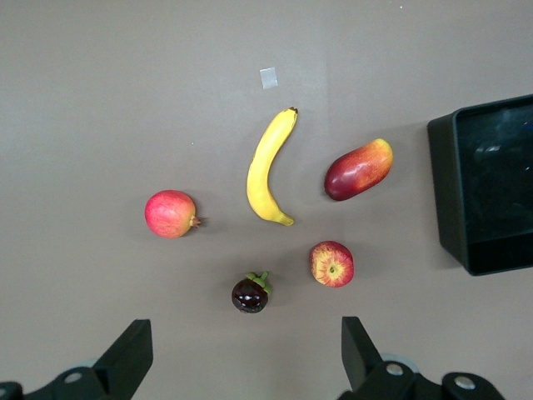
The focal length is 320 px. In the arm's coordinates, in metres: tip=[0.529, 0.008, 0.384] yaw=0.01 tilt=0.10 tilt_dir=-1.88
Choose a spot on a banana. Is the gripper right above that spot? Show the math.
Banana: at (261, 200)
Spot straight below the gripper: (270, 200)
Error right in the picture ≈ -0.013 m
Error up in the picture ≈ 0.001 m
Picture right, in the arm's axes = (cos(yaw), sin(yaw)) = (cos(0.01), sin(0.01)) = (1.000, 0.010)
Picture up, in the arm's axes = (-sin(yaw), cos(yaw)) = (-0.010, 1.000)
Move = error right * picture right + error up * picture up = -0.013 * (1.000, 0.010) + 0.001 * (-0.010, 1.000) = (-0.013, 0.001) m
New position = tip + move = (0.529, 0.008) + (-0.013, 0.001) = (0.516, 0.009) m
Length of the move = sqrt((-0.013)^2 + 0.001^2) = 0.013 m
Lined up (within 0.02 m)? 0.013 < 0.02, so yes
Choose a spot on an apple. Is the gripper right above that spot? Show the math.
Apple: at (331, 260)
Spot straight below the gripper: (270, 200)
Error right in the picture ≈ 0.094 m
Error up in the picture ≈ -0.087 m
Picture right, in the arm's axes = (cos(yaw), sin(yaw)) = (cos(0.01), sin(0.01)) = (1.000, 0.010)
Picture up, in the arm's axes = (-sin(yaw), cos(yaw)) = (-0.010, 1.000)
Move = error right * picture right + error up * picture up = 0.094 * (1.000, 0.010) + (-0.087) * (-0.010, 1.000) = (0.095, -0.086) m
New position = tip + move = (0.529, 0.008) + (0.095, -0.086) = (0.624, -0.078) m
Length of the move = sqrt(0.095^2 + (-0.086)^2) = 0.128 m
Lined up (within 0.02 m)? 0.128 >= 0.02, so no
